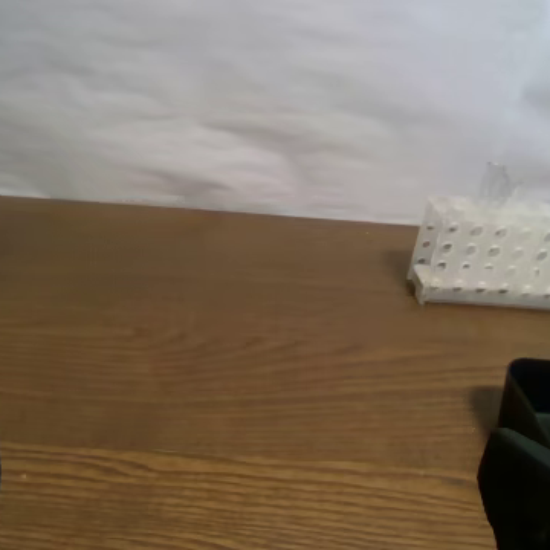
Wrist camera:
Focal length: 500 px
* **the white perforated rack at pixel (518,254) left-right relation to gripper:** right
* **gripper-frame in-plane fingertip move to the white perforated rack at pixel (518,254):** 23.7 cm right and 11.0 cm down
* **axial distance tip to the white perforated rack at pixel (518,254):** 35.8 cm
